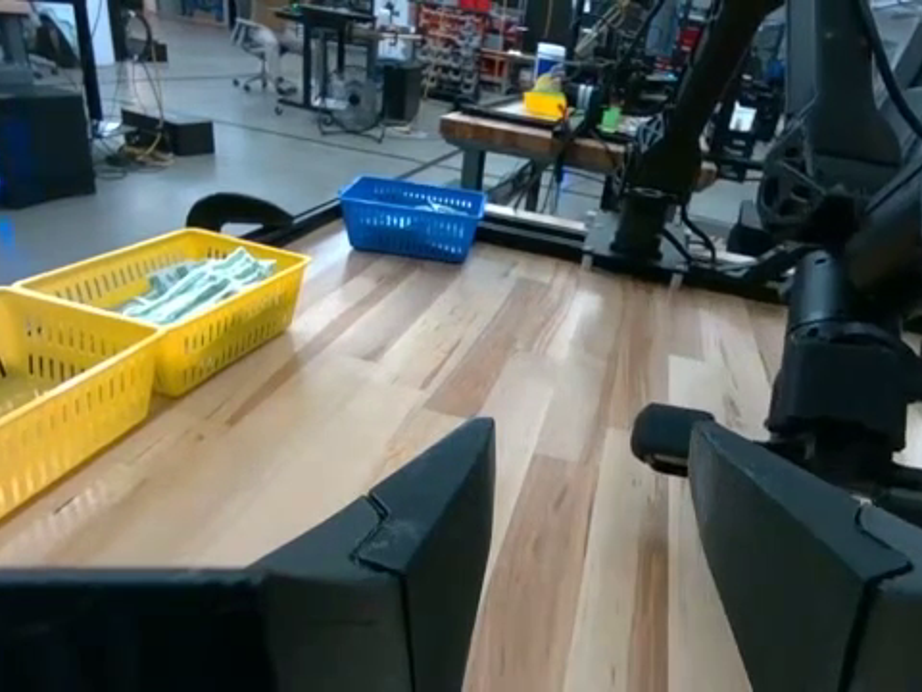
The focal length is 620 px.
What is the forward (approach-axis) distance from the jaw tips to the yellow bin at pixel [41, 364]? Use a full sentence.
Depth-wise, along the approach, the yellow bin at pixel [41, 364] lies in front of the fingers by 24.4 centimetres.
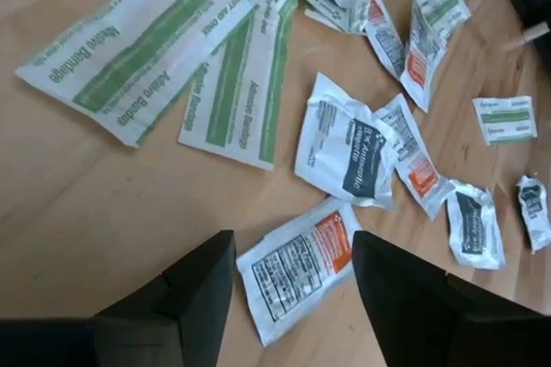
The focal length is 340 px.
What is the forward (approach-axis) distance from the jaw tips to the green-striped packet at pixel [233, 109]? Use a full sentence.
Depth-wise, along the approach, the green-striped packet at pixel [233, 109] lies in front of the fingers by 3.2 centimetres.
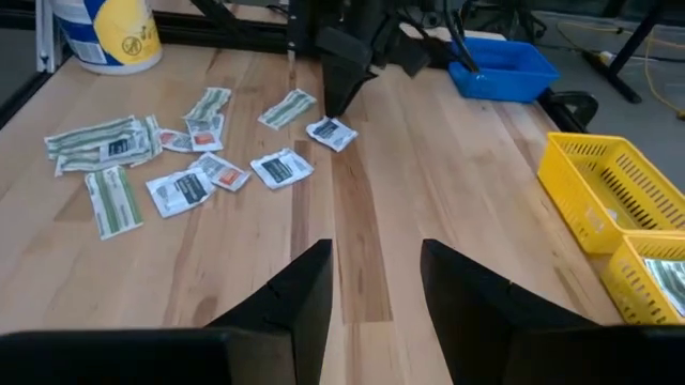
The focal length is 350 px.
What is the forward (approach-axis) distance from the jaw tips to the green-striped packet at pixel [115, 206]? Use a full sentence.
Depth-wise, along the approach, the green-striped packet at pixel [115, 206] lies in front of the fingers by 20.2 centimetres.
